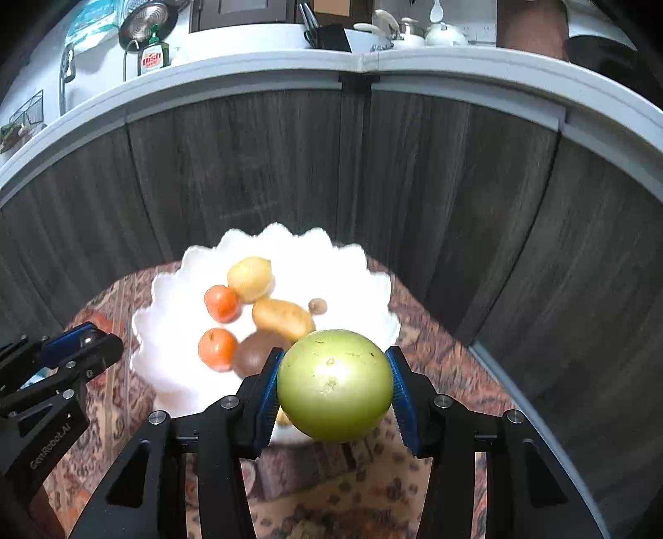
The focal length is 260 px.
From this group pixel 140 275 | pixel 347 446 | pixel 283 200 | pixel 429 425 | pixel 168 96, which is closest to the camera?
pixel 429 425

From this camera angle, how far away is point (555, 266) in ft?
0.652

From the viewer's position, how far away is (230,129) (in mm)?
356

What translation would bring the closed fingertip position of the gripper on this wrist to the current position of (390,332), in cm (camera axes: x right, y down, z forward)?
(4.9, 0.7, 9.5)

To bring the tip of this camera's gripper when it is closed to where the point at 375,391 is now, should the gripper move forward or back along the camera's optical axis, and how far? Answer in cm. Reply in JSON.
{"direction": "back", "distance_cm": 4.7}

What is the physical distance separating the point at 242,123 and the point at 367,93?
243mm

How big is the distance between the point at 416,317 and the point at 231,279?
23.4cm

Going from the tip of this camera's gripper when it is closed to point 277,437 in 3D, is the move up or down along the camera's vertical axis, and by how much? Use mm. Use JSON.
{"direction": "down", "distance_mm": 74}

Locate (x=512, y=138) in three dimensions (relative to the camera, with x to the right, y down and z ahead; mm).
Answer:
(191, -158, 193)

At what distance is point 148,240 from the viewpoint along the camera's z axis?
40.3cm

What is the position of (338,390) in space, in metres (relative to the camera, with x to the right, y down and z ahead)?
(0.001, 0.035, 0.079)

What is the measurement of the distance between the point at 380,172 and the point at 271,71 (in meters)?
0.278

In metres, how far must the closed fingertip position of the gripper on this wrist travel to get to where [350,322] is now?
0.157

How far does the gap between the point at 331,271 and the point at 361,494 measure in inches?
10.01

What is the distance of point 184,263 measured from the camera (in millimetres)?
291

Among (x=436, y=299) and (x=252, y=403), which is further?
(x=436, y=299)

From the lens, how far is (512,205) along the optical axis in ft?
0.749

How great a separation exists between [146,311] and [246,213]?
0.302 meters

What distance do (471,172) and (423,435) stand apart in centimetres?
31.0

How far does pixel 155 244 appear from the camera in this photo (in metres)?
0.416

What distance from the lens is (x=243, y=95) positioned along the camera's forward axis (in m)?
0.325

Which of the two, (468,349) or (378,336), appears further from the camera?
(468,349)

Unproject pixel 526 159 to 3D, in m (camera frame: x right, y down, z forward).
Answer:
(0.200, -0.132, 0.189)

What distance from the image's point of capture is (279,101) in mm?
359

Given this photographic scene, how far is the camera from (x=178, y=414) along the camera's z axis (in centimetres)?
16.1

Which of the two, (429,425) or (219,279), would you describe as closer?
(429,425)

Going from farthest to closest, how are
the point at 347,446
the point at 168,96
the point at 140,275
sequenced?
the point at 140,275 > the point at 168,96 > the point at 347,446
